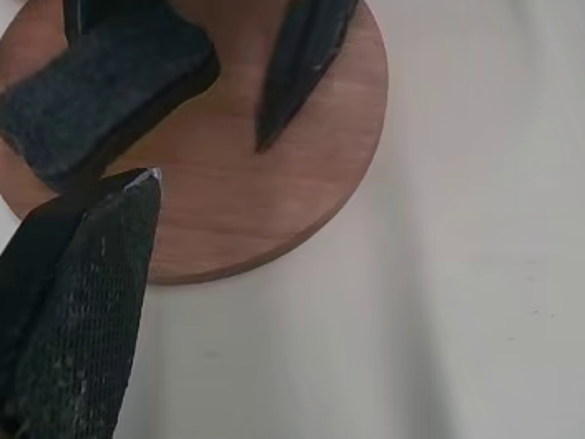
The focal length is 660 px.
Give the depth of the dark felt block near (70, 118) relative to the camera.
19.7 centimetres
